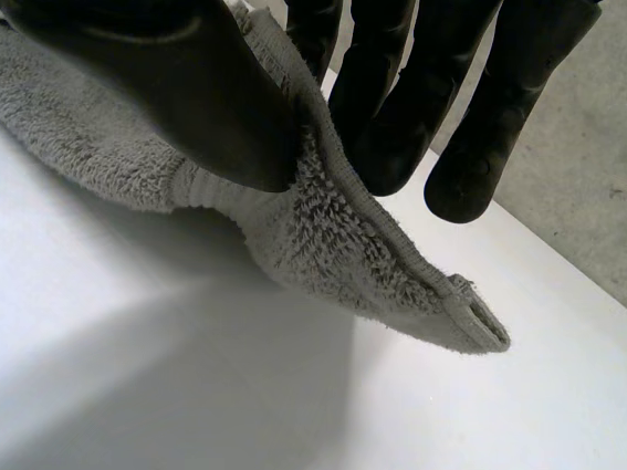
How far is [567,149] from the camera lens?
56.5 centimetres

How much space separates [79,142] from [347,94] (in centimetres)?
11.4

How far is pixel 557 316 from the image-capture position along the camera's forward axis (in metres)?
0.405

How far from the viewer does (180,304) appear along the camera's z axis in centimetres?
17.4

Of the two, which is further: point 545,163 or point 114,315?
point 545,163

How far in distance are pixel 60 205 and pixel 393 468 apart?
0.567 feet

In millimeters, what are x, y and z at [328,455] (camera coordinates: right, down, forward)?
(6, 82, 164)

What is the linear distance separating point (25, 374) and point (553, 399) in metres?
0.294

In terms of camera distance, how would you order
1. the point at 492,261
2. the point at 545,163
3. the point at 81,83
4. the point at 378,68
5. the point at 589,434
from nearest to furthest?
the point at 378,68, the point at 81,83, the point at 589,434, the point at 492,261, the point at 545,163

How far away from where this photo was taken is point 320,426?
0.171m

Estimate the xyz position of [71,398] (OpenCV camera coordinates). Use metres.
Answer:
(-0.072, 0.049, 0.132)

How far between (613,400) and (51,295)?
0.385 meters

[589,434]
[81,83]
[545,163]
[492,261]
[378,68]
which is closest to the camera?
[378,68]

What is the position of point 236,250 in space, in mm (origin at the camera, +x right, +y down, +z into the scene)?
(-37, 7, 212)

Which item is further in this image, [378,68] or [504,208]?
[504,208]

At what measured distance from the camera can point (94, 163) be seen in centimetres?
17.5

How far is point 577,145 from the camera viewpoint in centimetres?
55.9

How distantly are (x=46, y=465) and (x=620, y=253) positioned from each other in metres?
0.656

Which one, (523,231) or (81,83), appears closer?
(81,83)

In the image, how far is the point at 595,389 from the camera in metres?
0.331

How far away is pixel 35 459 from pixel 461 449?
0.171 meters

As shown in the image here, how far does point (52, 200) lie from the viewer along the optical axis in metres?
0.181

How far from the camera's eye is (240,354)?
0.564 ft
